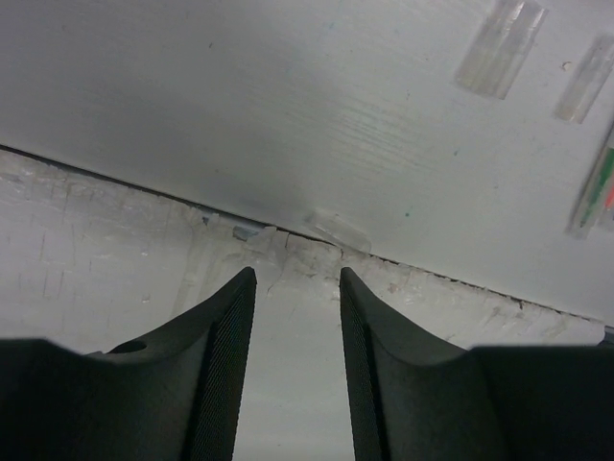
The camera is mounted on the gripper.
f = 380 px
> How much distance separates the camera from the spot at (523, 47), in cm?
about 15 centimeters
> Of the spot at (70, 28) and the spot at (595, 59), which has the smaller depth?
the spot at (70, 28)
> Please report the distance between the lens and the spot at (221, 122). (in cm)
about 15 centimeters
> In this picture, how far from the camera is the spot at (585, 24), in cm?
about 15 centimeters
